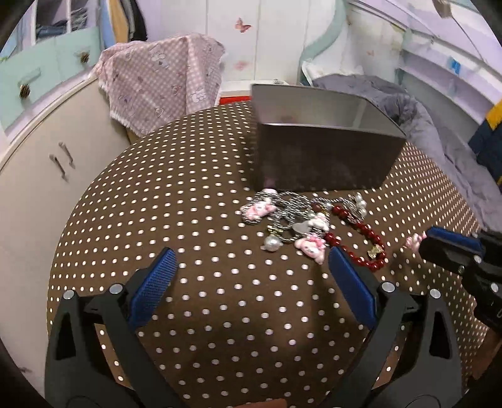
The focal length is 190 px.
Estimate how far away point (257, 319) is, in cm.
10.0
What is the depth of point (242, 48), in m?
1.20
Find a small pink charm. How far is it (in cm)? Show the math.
Location: (312, 245)
Edges: (306, 255), (319, 237)
Span in pixels = √((319 - 306)² + (255 - 237)²) = 22 px
Physical span ≈ 1.5 cm
Distance = focal length · physical span / span in pixels = 190 · 1.5 / 22 = 13.0 cm
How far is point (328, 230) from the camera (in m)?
0.14
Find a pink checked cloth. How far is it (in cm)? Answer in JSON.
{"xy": [154, 84], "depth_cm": 70.6}
